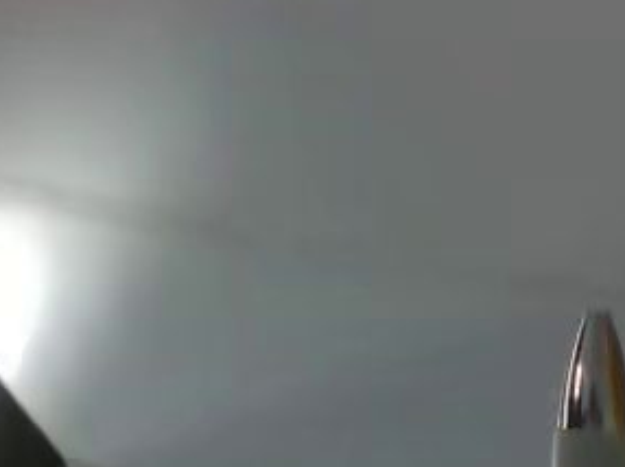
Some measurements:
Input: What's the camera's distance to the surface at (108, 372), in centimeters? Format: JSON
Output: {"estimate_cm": 101.0}
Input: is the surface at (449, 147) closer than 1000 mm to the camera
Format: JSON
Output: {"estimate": true}
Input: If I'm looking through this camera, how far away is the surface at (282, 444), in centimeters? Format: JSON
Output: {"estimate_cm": 95.3}
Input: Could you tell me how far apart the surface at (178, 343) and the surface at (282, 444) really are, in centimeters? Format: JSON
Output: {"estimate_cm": 11.4}
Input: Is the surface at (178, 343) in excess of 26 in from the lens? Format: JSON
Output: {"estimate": true}
